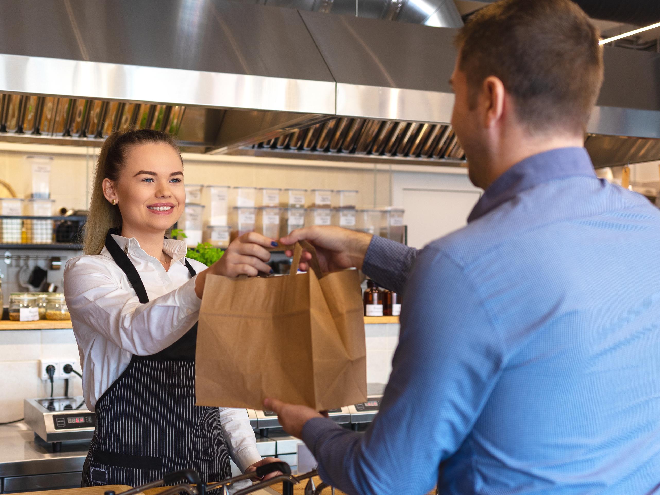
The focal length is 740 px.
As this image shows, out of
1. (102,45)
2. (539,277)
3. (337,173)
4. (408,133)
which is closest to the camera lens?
(539,277)

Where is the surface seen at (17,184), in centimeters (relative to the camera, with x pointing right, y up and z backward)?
(-205, 42, -485)

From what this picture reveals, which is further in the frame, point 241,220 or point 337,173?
point 337,173

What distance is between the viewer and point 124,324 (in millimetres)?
1307

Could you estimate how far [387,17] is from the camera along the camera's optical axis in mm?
3152

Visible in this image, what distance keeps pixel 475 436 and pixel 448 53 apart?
6.82 feet

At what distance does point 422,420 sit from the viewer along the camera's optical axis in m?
0.72

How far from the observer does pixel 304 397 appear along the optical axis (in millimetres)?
1008

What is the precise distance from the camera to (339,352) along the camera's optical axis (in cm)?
102

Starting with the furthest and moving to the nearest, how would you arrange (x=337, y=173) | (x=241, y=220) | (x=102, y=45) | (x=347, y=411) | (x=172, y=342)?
(x=337, y=173) > (x=241, y=220) > (x=347, y=411) > (x=102, y=45) > (x=172, y=342)

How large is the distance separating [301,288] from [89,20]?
1.40m

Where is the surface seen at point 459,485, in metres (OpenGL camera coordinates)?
(0.14, -0.25, -0.77)

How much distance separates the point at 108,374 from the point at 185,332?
1.29ft

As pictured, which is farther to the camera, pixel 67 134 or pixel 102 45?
pixel 67 134

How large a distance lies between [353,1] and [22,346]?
74.0 inches

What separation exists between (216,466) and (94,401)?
0.98ft

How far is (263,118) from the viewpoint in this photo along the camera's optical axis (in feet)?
8.33

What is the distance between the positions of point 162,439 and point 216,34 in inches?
48.7

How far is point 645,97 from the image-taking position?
2.92 m

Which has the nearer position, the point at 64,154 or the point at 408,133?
the point at 408,133

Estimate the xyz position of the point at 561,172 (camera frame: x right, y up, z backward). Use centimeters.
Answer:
(25, 8, -78)

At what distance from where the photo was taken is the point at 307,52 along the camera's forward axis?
7.61 feet

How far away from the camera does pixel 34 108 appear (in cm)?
277
